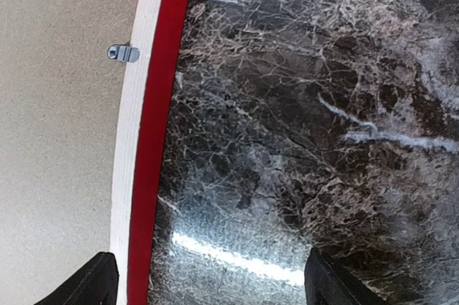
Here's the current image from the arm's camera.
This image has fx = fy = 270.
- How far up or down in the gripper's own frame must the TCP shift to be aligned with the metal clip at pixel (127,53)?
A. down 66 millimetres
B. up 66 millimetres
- B. up 66 millimetres
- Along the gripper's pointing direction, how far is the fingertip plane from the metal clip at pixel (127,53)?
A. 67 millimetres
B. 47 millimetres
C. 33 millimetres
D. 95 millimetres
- A. 67 millimetres
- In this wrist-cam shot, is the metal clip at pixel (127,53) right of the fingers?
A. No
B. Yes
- A. No
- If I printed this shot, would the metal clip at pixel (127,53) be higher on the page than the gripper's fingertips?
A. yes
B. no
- A. yes
